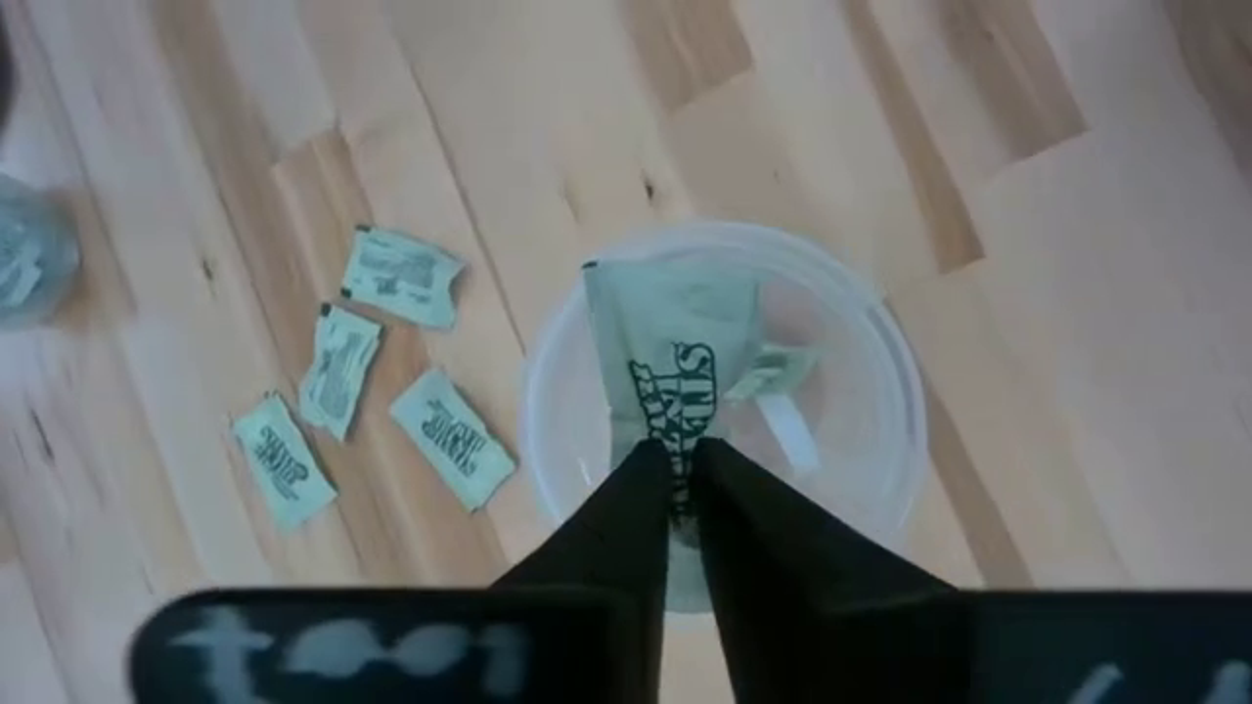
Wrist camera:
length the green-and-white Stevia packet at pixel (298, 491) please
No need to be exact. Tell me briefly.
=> It's 59 millimetres long.
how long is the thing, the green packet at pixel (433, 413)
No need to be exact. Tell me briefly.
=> It comes to about 59 millimetres.
